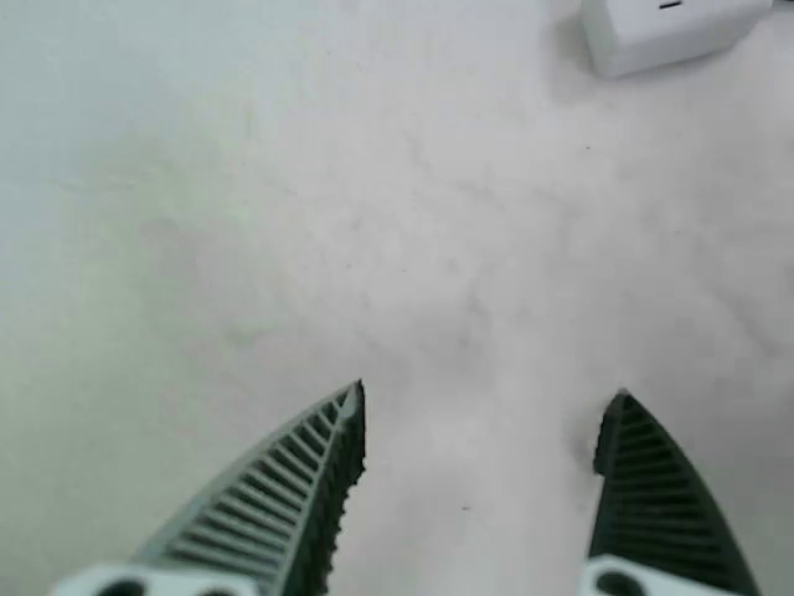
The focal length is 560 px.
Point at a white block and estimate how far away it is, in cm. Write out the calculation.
Position in the image: (671, 27)
Edges: (586, 39), (741, 39)
Size in pixels = 741 − 586 = 155 px
Actual size ≈ 4.6 cm
Depth = focal length × actual size ÷ size in pixels = 560 × 4.6 ÷ 155 = 16.6 cm
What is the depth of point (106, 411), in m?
0.191
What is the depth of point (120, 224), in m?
0.203
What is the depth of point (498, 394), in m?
0.174
